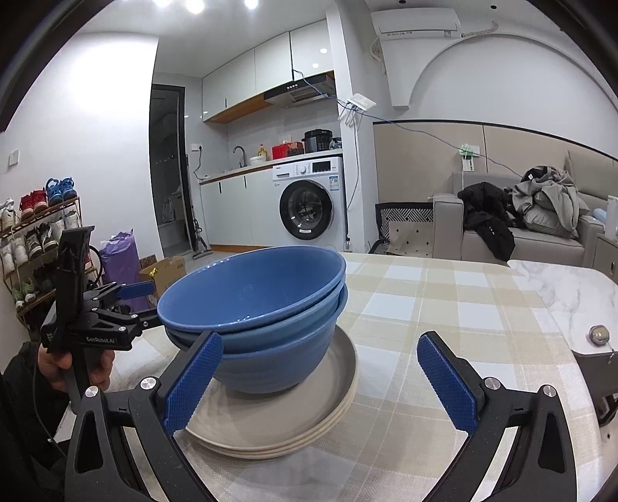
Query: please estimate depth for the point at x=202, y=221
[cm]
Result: Somewhere near 284.6 centimetres.
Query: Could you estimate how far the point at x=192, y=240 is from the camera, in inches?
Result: It's 110.1 inches away.
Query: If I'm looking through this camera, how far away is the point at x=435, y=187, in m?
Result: I'd say 1.996 metres.
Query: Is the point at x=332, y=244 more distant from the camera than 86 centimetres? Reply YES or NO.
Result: YES.
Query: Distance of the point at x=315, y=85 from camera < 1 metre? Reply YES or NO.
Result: NO.
